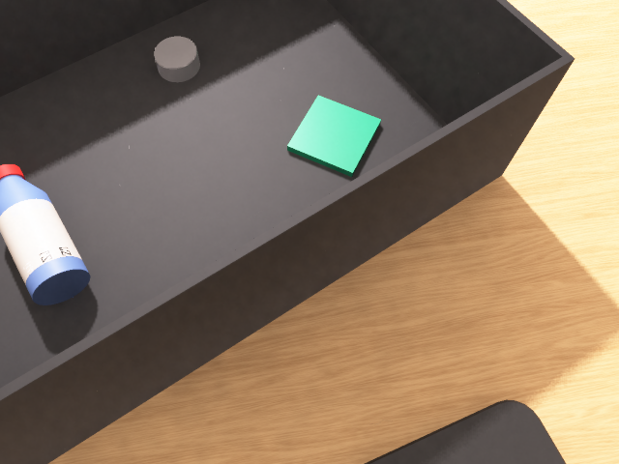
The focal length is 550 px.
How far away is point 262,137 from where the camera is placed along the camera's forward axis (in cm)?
59.9

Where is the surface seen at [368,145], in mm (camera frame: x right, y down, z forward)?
(64, -93, 597)

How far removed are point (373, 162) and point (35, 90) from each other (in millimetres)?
394

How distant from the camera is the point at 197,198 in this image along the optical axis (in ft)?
1.85

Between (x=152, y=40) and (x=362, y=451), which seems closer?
(x=362, y=451)

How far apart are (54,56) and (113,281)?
0.935 ft

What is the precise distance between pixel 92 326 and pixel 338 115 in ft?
1.09

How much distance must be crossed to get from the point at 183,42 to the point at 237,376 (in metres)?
0.38

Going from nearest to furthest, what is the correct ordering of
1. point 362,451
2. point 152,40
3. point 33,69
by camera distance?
point 362,451, point 33,69, point 152,40

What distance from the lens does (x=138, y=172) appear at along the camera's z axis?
0.58 metres

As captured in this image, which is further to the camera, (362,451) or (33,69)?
(33,69)

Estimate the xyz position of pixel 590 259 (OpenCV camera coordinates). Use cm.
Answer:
(27.2, 2.7, 54.7)

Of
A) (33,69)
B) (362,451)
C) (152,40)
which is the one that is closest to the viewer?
(362,451)

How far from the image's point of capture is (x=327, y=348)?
1.650 ft

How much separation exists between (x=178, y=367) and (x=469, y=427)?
0.814ft

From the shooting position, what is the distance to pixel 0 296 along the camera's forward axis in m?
0.52

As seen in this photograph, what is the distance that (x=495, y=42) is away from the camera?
486mm

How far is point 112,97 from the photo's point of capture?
0.62 m

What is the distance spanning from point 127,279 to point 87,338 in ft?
0.65

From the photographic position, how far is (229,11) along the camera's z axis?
0.68 metres

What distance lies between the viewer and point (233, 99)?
0.62m

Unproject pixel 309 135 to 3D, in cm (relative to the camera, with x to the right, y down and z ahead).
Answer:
(0.0, -10.3, 59.1)
